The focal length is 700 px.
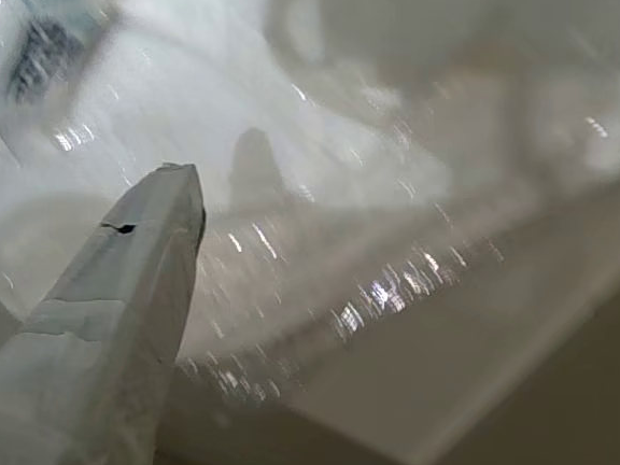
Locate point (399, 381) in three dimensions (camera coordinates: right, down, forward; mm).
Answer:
(36, 59, 276)

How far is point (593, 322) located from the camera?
230 mm

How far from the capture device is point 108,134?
23.7 centimetres

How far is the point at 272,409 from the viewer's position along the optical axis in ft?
0.984

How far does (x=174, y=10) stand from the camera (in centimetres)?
20.8

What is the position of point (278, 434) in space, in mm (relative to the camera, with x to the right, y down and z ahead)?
(-13, 88, 309)

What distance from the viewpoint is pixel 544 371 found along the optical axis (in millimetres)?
244

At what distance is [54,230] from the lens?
0.867ft

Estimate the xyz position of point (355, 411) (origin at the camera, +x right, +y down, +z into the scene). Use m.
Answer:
(0.020, 0.074, 0.290)

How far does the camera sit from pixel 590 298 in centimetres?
23.0

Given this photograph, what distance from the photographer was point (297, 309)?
266 millimetres

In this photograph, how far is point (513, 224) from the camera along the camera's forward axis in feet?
0.739
